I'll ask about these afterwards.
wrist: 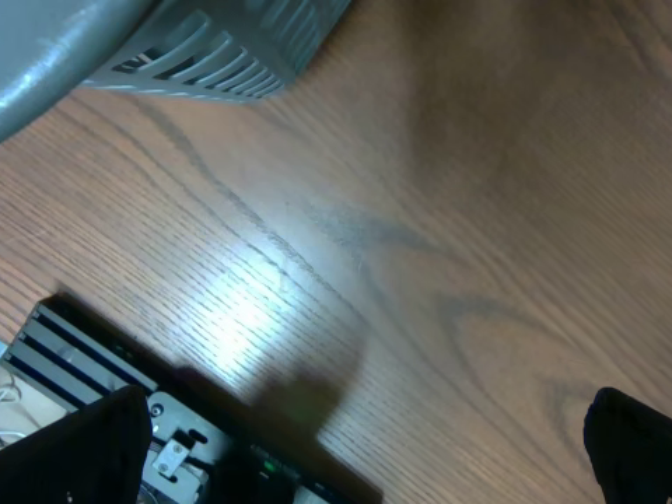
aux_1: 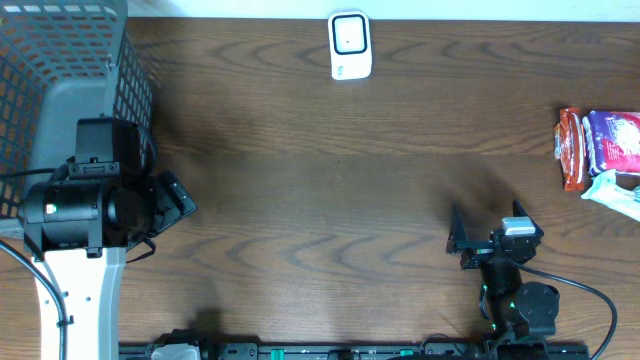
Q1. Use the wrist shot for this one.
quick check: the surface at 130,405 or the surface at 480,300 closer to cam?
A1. Closer: the surface at 130,405

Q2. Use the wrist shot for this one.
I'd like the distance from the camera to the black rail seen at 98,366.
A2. I'd estimate 348mm.

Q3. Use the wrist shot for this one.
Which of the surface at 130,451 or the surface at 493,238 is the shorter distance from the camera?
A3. I'd say the surface at 130,451.

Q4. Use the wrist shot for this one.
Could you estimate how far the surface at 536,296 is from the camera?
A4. 331mm.

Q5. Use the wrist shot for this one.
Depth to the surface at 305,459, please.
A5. That's 369mm.

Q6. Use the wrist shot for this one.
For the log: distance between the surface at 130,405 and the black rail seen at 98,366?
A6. Roughly 294mm in a straight line.

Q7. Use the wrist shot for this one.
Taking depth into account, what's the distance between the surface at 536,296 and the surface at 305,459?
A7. My estimate is 224mm.

